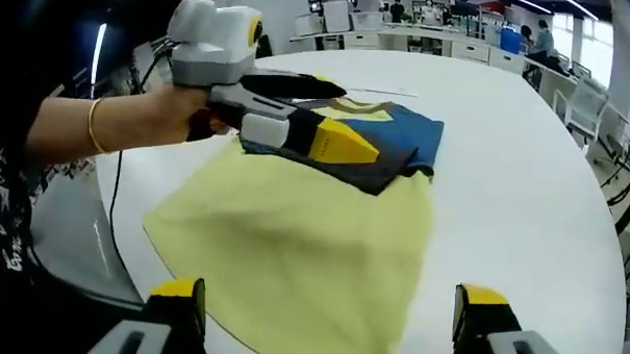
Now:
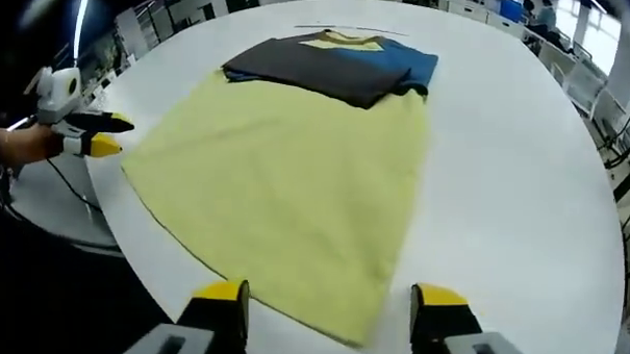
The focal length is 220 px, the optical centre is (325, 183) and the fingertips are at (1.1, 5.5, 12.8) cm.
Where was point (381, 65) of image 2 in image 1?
[390, 141]
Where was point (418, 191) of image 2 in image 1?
[420, 279]
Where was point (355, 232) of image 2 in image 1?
[364, 321]
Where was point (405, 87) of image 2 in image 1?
[412, 169]
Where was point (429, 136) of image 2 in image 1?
[433, 221]
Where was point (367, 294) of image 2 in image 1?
out of view
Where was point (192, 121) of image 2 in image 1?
[211, 194]
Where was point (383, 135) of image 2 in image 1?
[391, 225]
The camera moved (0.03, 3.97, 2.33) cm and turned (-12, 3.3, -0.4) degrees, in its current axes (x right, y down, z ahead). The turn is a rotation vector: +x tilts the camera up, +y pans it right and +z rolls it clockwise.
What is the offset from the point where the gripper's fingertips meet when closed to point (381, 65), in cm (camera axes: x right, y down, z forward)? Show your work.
Match in image 1: (390, 141)
Lens distortion: too large to triangulate
Estimated depth ≈ 26.3 cm
Right of the camera ≈ 7.7 cm
Down from the camera ≈ -16.2 cm
Offset = (right, down, depth) - fingertips = (7.7, -16.2, 26.3) - (1.1, 5.5, 12.8) = (6.6, -21.7, 13.5) cm
Would the fingertips close on that exact spot? no
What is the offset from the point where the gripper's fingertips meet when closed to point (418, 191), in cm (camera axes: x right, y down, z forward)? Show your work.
Match in image 1: (420, 279)
Lens distortion: too large to triangulate
Estimated depth ≈ 15.2 cm
Right of the camera ≈ 6.8 cm
Down from the camera ≈ 0.6 cm
Offset = (right, down, depth) - fingertips = (6.8, 0.6, 15.2) - (1.1, 5.5, 12.8) = (5.7, -4.9, 2.4) cm
Would the fingertips close on that exact spot? no
